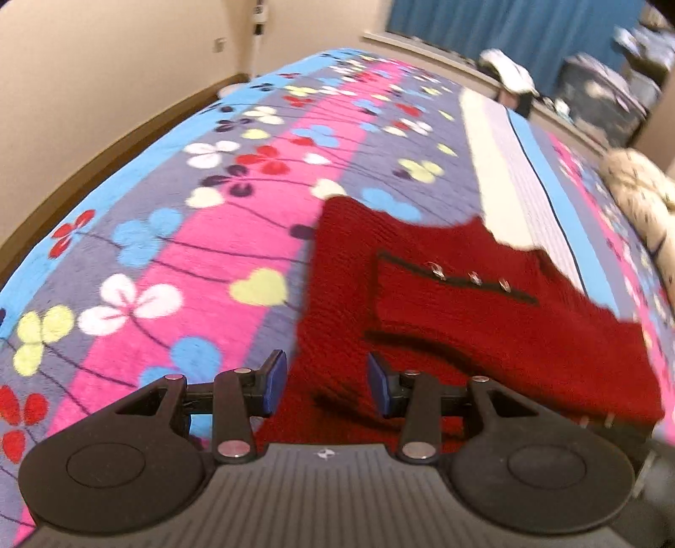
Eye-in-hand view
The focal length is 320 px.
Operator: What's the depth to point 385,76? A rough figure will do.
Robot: 80cm.
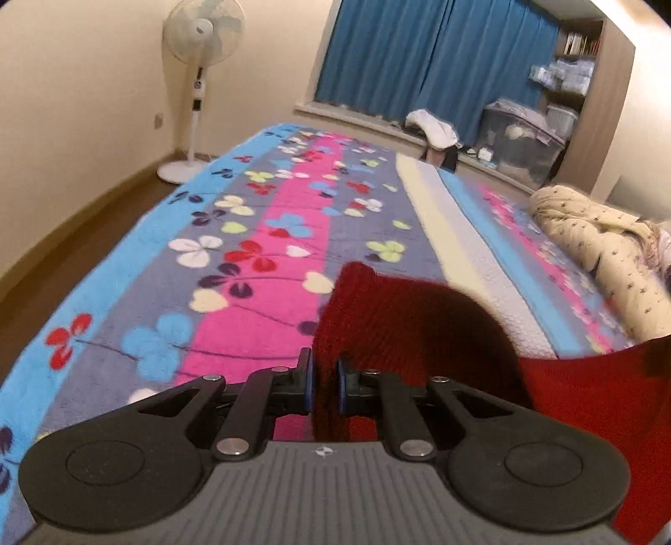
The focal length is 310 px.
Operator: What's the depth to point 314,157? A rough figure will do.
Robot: 88cm.
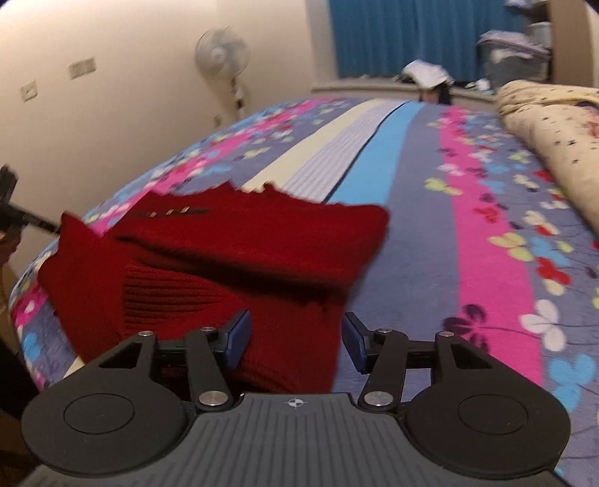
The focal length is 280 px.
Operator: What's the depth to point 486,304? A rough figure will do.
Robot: 26cm.
